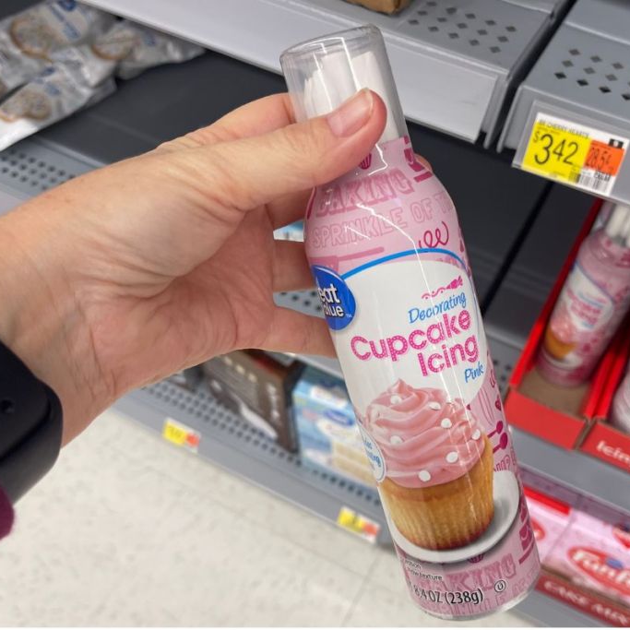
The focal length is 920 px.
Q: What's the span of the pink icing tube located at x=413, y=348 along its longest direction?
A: 20.2 cm.
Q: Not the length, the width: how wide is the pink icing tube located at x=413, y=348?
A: 4.9 cm.
